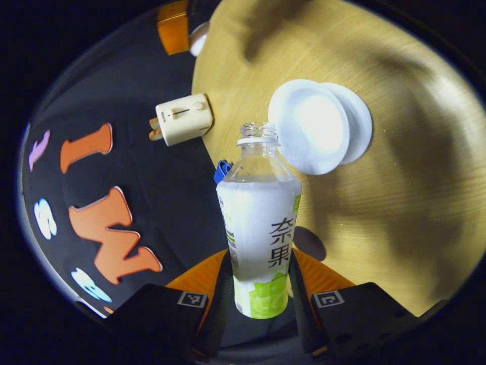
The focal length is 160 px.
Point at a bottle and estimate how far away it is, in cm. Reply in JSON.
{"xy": [259, 189], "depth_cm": 8.9}
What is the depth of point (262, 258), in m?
0.098
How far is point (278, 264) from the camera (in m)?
0.103
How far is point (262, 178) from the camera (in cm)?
9.3
